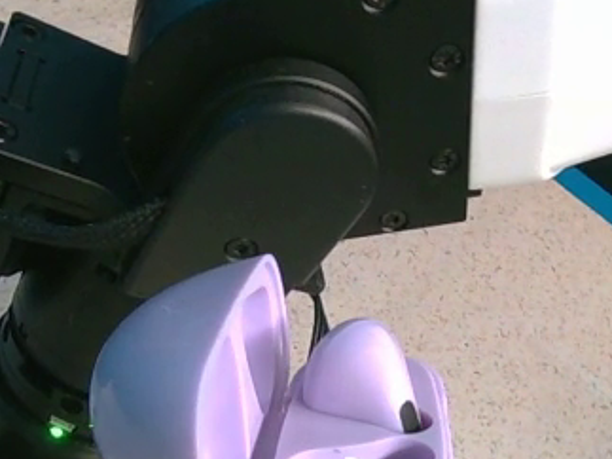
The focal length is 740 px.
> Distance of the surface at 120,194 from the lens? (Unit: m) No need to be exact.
approx. 0.15 m
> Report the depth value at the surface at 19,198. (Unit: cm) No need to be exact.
approx. 15 cm
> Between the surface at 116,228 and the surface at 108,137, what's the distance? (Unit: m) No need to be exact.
approx. 0.03 m
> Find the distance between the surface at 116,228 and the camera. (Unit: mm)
approx. 139 mm
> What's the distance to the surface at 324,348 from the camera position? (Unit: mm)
approx. 86 mm
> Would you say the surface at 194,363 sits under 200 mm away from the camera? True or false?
true
